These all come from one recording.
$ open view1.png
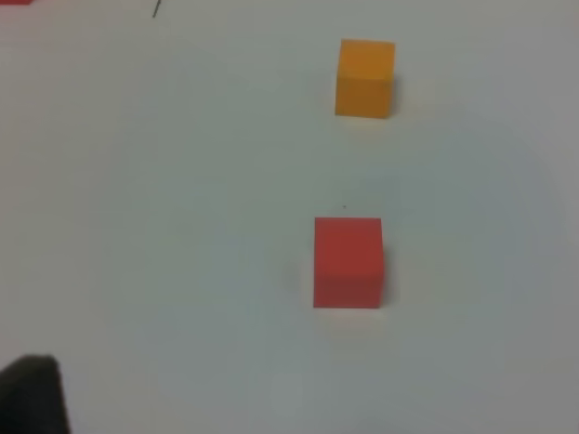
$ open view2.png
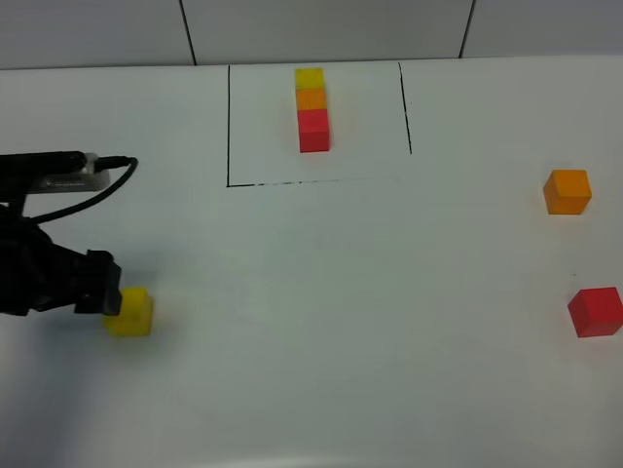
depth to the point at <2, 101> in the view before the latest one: 0.506 m
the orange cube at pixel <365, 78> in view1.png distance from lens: 0.475 m
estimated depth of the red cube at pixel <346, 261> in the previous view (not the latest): 0.372 m
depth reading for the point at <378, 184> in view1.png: 0.463 m
